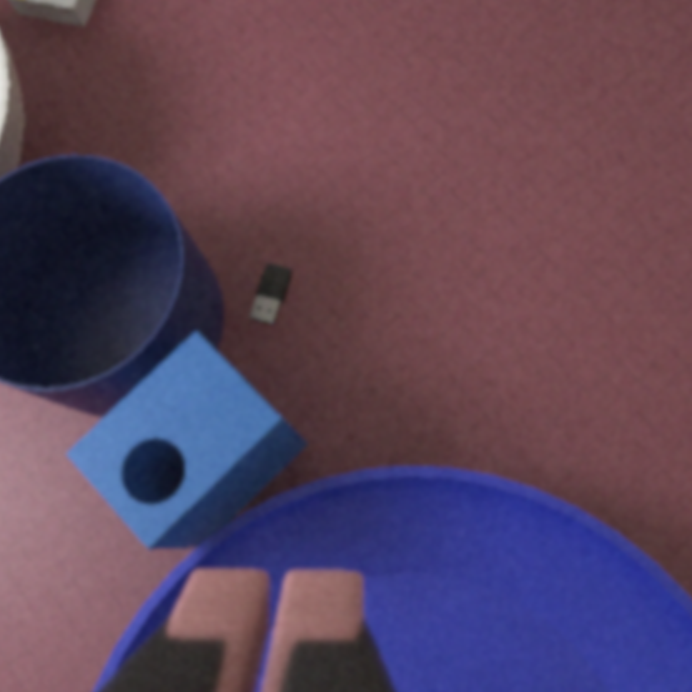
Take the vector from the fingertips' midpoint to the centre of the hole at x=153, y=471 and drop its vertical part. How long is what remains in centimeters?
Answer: 8 cm
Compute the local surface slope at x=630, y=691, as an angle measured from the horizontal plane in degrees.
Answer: 27 deg
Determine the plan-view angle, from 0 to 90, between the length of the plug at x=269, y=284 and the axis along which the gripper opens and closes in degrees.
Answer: 74 deg
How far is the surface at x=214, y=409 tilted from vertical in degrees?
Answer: 90 deg
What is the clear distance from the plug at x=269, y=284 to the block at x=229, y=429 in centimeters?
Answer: 3 cm
